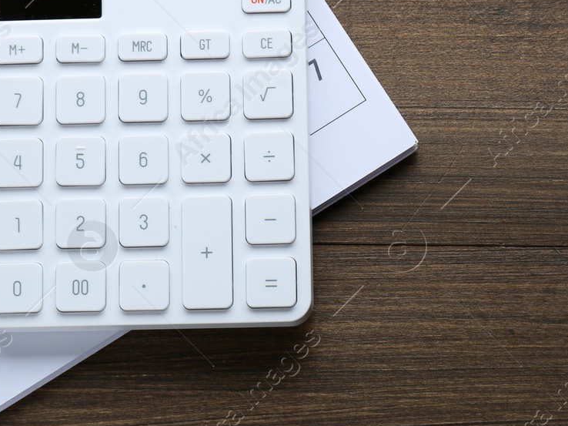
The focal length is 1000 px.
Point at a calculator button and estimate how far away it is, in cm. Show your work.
Position in the image: (207, 253)
Opposite edges: (205, 196), (208, 308)
Apparent size = √((208 - 205)² + (308 - 196)²) = 112 px
Actual size ≈ 3.5 cm
Distance from the camera = focal length · actual size / apparent size = 1000 · 3.5 / 112 = 31.2 cm
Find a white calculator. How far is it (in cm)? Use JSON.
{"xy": [144, 85], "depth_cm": 31.4}
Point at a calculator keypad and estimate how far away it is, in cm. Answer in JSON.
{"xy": [142, 166], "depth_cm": 31.2}
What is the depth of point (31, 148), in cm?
31.3
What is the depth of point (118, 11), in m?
0.319
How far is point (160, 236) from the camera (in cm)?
30.9
